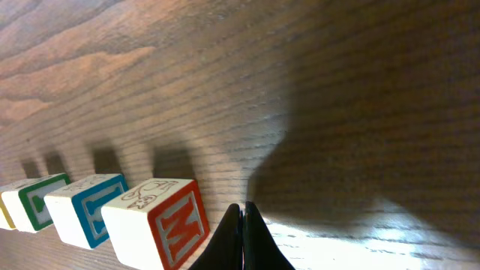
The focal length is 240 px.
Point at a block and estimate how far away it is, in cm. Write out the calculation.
Pixel: (154, 217)
Opposite edges: (111, 241), (204, 210)
Size in the image = √((204 − 111)² + (241 − 210)²) = 98 px
Physical size ≈ 4.1 cm
Distance from the camera = focal length × physical size ÷ size in the image = 240 × 4.1 ÷ 98 = 10.0 cm
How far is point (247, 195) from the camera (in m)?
0.101
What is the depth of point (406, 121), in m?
0.067
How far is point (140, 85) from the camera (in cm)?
11.3
